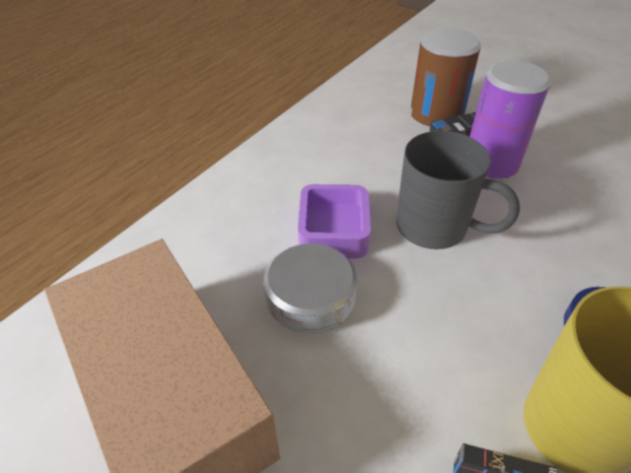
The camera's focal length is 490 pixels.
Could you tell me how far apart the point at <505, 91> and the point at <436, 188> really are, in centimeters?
14.7
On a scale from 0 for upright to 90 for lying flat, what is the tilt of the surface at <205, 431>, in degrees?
90
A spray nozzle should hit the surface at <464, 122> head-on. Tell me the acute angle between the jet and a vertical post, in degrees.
0
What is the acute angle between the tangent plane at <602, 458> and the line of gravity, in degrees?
3
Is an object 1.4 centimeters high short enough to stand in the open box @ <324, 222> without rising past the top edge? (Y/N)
Y.
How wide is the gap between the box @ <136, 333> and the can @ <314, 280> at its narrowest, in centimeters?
5.9
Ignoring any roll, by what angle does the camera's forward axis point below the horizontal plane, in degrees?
46
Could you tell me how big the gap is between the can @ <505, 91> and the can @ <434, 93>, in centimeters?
5.1
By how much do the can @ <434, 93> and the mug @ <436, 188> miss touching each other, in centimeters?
14.0
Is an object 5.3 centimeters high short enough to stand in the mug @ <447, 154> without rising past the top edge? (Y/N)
Y.
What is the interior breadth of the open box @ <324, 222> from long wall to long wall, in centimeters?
5.8
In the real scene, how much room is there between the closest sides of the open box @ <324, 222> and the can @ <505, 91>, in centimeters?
14.7
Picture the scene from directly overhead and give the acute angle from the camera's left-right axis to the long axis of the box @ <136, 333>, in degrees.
56
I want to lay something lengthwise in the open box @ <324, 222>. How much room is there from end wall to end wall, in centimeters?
6.7
